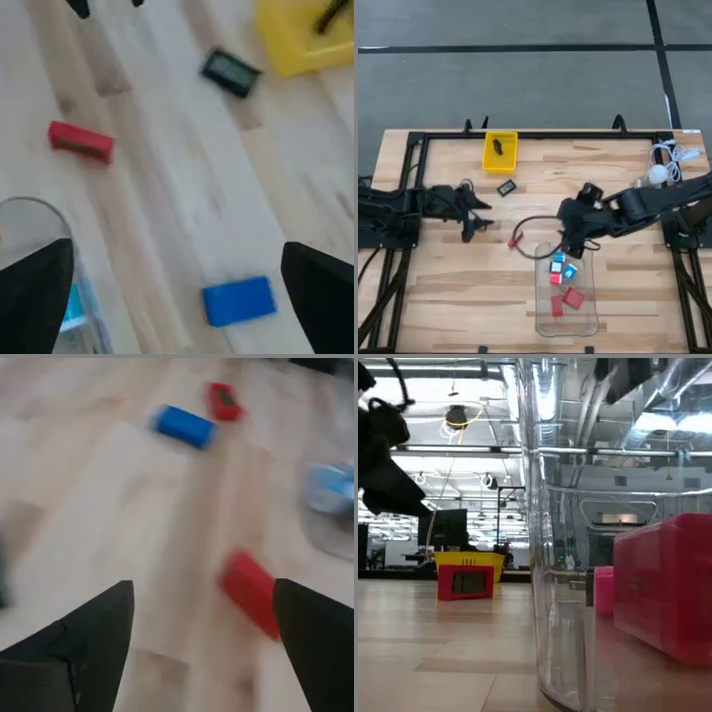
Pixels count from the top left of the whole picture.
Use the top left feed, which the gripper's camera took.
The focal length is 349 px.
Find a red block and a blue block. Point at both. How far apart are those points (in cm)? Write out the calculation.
Red block: pixel (81, 140), depth ~ 32.3 cm
Blue block: pixel (239, 299), depth ~ 31.7 cm
Gap in the image plane ~ 20.6 cm
Depth gap = 32.3 - 31.7 = 0.6 cm
Straight-line distance = sqrt(gap in the image plane**2 + depth gap**2) = sqrt(20.6**2 + 0.6**2) = 20.6 cm
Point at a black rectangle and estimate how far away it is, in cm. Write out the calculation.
Location: (230, 71)
Edge pixels: (205, 59), (253, 86)
Size in the image = sqrt((253 - 205)**2 + (86 - 59)**2) = 55 px
Real size ~ 6.1 cm
Distance from the camera = focal length * real size / size in the image = 349 * 6.1 / 55 = 38.7 cm
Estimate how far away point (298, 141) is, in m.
0.390
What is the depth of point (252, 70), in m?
0.392
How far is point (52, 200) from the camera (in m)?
0.338
